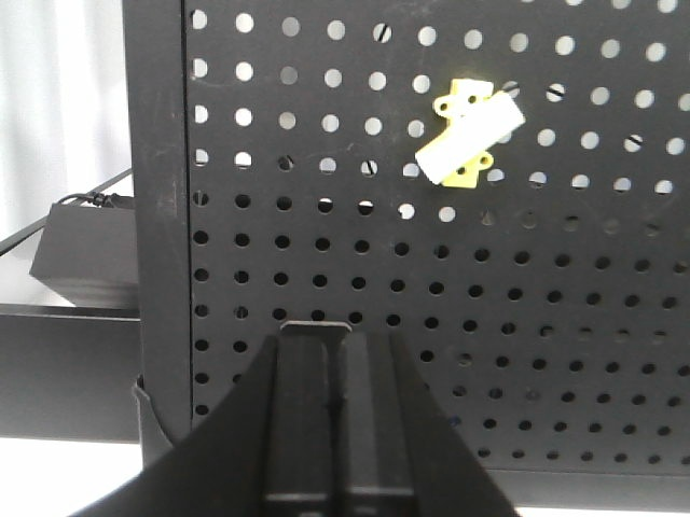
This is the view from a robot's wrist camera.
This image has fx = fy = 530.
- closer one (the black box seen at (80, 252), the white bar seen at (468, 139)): white bar
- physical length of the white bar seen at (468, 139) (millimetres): 36
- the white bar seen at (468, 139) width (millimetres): 14
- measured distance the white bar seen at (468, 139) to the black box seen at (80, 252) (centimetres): 19
